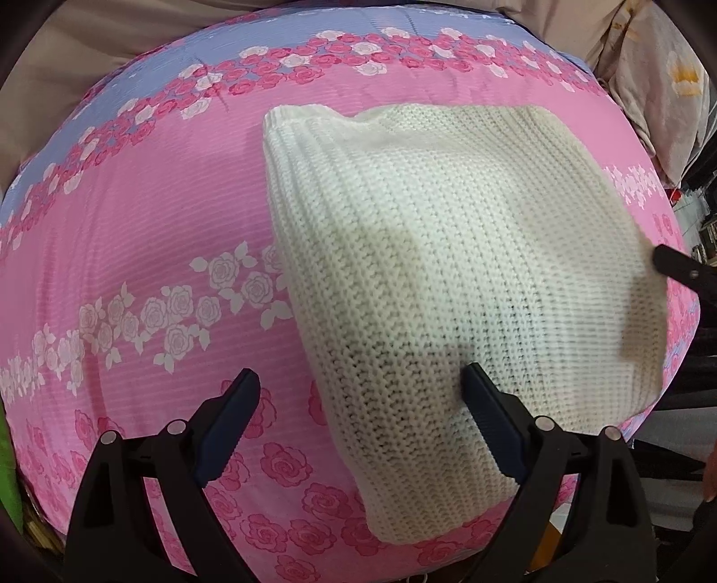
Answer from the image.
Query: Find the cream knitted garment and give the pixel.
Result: (x=453, y=287)
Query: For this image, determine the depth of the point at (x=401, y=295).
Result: ~4.1 inches.
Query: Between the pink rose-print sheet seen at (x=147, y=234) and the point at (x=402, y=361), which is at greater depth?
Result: The pink rose-print sheet seen at (x=147, y=234).
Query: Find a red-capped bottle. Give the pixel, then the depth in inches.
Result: Not found.
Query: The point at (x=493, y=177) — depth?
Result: ~5.0 inches.
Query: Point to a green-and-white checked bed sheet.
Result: Not in this picture.
